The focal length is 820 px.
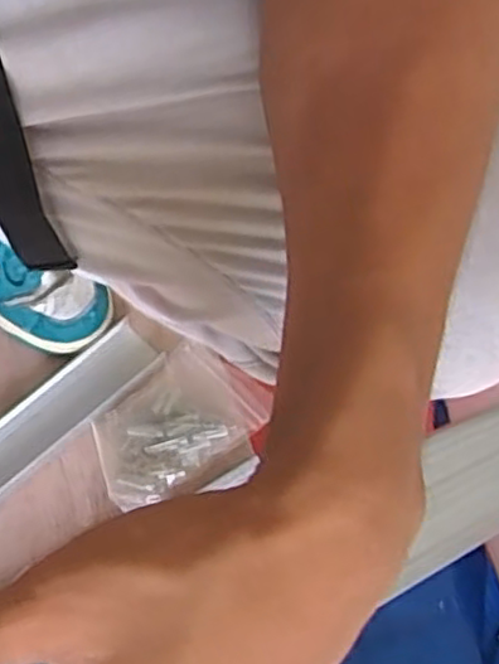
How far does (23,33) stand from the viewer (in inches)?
13.05

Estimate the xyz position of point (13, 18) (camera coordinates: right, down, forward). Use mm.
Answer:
(-94, -122, 332)

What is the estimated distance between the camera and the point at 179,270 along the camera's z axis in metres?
0.353

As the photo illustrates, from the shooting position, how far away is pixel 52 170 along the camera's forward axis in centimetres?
35.2

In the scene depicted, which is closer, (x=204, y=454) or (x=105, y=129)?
(x=105, y=129)

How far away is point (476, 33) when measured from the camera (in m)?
0.264

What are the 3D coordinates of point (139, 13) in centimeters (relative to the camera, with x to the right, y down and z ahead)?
(-4.4, -12.4, 33.8)

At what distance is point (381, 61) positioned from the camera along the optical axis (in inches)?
9.96

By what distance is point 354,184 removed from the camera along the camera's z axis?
24.0cm

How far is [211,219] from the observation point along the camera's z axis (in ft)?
1.089

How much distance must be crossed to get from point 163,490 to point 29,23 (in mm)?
392

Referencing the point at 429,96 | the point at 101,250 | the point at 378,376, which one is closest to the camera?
the point at 378,376

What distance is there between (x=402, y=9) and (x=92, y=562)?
183 millimetres

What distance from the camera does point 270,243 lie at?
0.323 m

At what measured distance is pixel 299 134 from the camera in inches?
10.56

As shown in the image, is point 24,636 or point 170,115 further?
point 170,115

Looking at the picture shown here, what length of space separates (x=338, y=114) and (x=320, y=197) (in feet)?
0.083

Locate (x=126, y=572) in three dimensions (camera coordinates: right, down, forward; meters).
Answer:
(-0.029, 0.057, 0.188)

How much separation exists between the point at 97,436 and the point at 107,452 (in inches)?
0.65

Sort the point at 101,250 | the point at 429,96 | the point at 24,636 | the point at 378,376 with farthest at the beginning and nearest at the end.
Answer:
the point at 101,250 > the point at 429,96 > the point at 378,376 > the point at 24,636

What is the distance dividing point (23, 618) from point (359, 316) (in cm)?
11.2

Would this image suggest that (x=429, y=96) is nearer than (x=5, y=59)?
Yes

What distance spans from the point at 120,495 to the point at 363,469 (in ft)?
1.522
